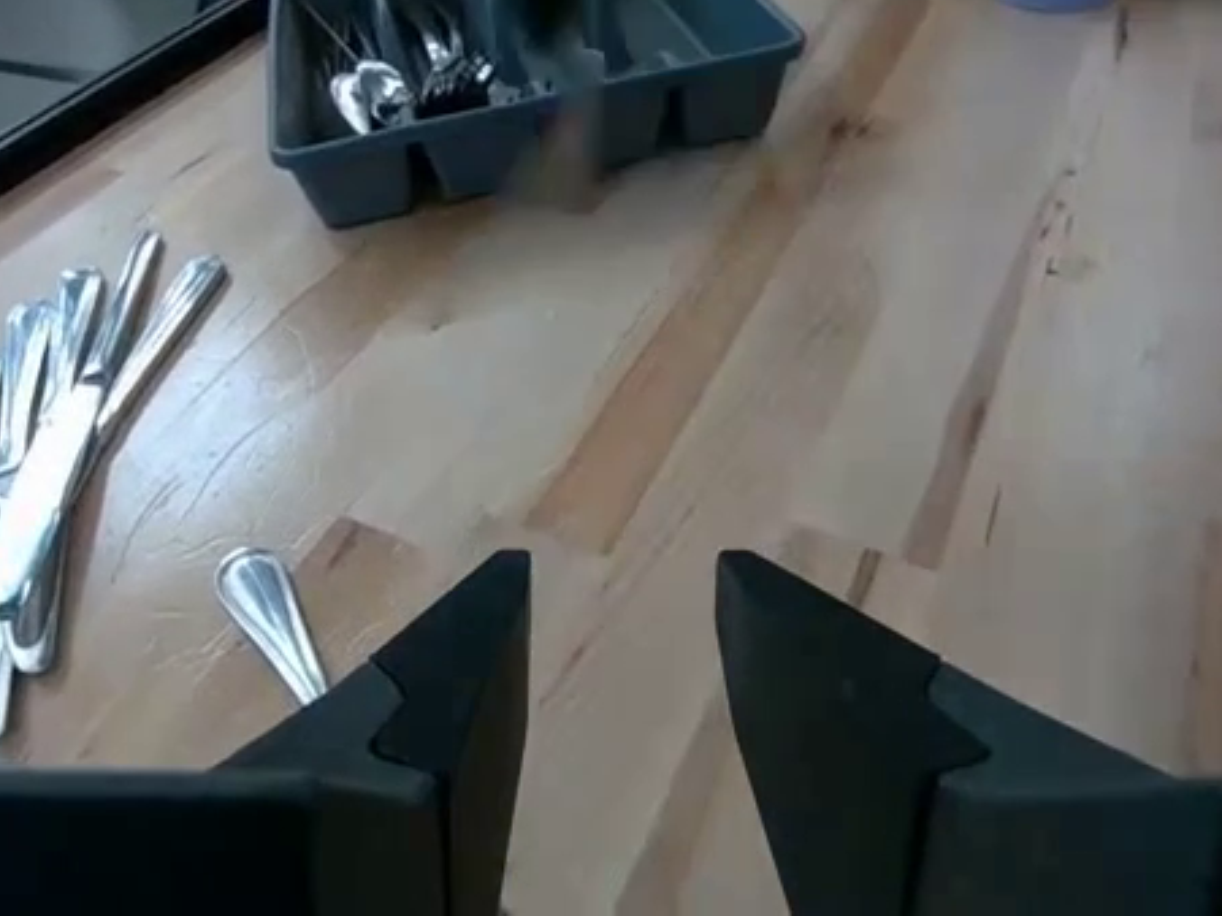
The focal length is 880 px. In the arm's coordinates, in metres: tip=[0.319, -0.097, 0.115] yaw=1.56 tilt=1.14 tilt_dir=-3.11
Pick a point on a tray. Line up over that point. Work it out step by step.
Tray: at (513, 63)
Going straight down, the gripper lands at: (642, 908)
Error right in the image ≈ -0.039 m
Error up in the image ≈ 0.416 m
Image right, in the arm's axes = (cos(yaw), sin(yaw)) = (cos(1.56), sin(1.56)) = (0.011, 1.000)
Image up, in the arm's axes = (-sin(yaw), cos(yaw)) = (-1.000, 0.011)
Move = error right · image right + error up · image up = -0.039 · (0.011, 1.000) + 0.416 · (-1.000, 0.011) = (-0.416, -0.034) m
Goal = tip + move = (0.319, -0.097) + (-0.416, -0.034) = (-0.097, -0.131) m
Distance to move = √((-0.416)² + (-0.034)²) = 0.417 m
Lined up before moving (within 0.02 m)? 0.417 ≥ 0.02, so no
